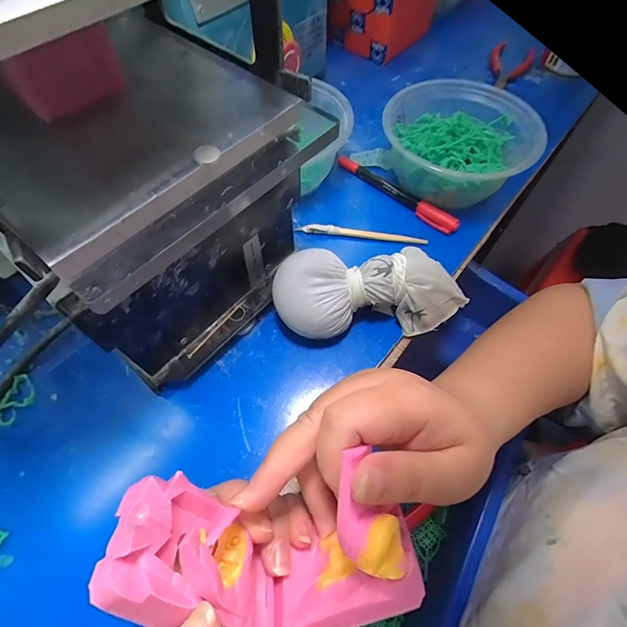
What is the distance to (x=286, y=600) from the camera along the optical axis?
15.9 cm

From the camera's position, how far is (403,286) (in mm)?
260

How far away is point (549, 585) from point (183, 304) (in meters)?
0.265

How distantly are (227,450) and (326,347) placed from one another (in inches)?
3.98

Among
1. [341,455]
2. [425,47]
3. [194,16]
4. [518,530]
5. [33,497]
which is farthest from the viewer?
[425,47]

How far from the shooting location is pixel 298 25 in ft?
1.207

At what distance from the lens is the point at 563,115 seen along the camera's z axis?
0.477m

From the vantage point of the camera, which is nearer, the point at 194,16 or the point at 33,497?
the point at 33,497

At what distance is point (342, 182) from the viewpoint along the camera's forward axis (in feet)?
1.207

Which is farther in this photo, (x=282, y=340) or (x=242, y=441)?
(x=282, y=340)

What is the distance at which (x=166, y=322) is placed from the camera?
0.747ft

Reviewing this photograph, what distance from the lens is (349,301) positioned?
10.24 inches

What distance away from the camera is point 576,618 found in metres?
0.180

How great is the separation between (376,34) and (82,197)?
450 mm

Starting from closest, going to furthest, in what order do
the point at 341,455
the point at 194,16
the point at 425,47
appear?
the point at 341,455 → the point at 194,16 → the point at 425,47

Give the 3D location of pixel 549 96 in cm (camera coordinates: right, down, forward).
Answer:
(28.1, -25.9, 42.8)

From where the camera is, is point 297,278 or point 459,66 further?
point 459,66

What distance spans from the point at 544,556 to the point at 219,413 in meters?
0.218

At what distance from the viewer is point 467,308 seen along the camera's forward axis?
1.425ft

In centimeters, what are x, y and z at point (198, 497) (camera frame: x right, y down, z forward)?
(-5.1, 8.2, 16.0)

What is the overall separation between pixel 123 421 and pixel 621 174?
100.5 centimetres

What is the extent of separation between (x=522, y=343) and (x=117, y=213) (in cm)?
29.2

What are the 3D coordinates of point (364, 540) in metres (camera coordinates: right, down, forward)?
(0.019, 0.086, 0.136)
